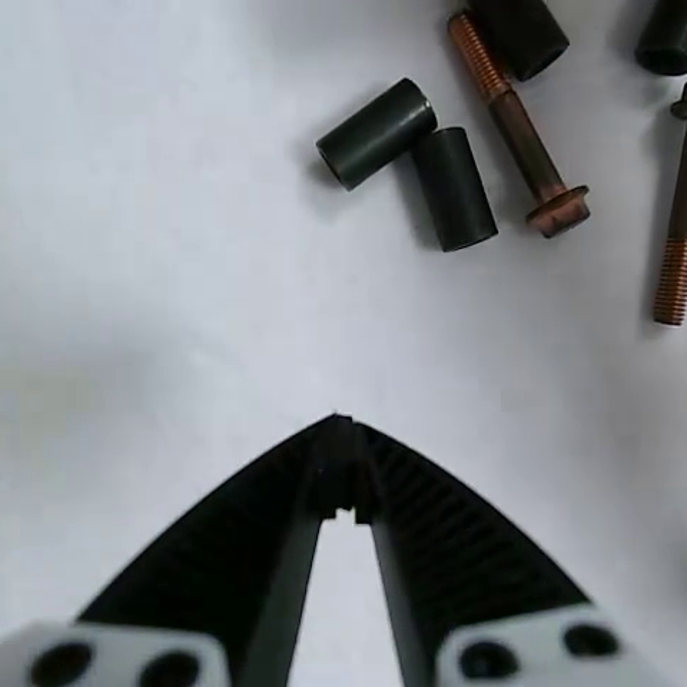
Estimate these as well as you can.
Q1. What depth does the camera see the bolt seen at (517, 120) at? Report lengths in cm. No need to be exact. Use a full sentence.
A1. Relative to the camera, the bolt seen at (517, 120) sits at a depth of 20 centimeters.

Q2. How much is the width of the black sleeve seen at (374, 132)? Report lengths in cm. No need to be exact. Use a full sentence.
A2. The real-world width of the black sleeve seen at (374, 132) is close to 2 centimeters.

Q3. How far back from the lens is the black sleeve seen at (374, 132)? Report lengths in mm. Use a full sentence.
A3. From the lens, the black sleeve seen at (374, 132) is about 192 millimeters away.

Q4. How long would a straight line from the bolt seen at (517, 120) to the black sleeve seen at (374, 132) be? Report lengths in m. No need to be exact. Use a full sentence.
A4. The actual distance between the bolt seen at (517, 120) and the black sleeve seen at (374, 132) is close to 0.04 meters.

